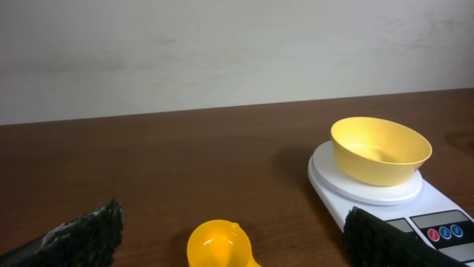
Prompt: fingers to the bowl at (382,150) how far
Give it in inches. A rough figure will do. Use a full sentence.
Response: The distance separating the bowl at (382,150) from the fingertips is 14 inches.

Prompt: Lateral shift needed to align the end effector with the blue MODE button at (456,230)? Give it in inches. A rough figure will do. Use a full sentence.
Response: The lateral offset of the blue MODE button at (456,230) from the gripper fingertips is 10 inches right.

Prompt: What's the planar correction from the current tool axis to the yellow scoop at (219,248)? Give it in inches. A rough figure will do. Use a full sentence.
Response: Depth aside, aligning with the yellow scoop at (219,248) needs a move of 1 inch left and 6 inches down.

Prompt: In the approach direction, what's the distance between the fingertips and the white scale at (410,205)? Give it in inches. A rough figure will do. Use a full sentence.
Response: The gripper's remaining advance to be level with the white scale at (410,205) is 6 inches.

